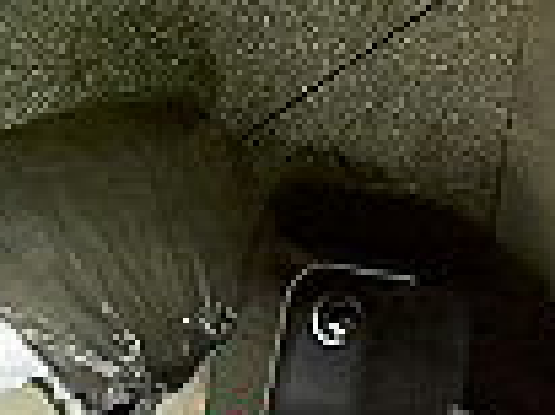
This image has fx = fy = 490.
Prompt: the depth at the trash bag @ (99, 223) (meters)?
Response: 0.360 metres

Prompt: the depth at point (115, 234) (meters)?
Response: 0.366 metres

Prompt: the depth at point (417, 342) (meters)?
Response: 0.543 metres

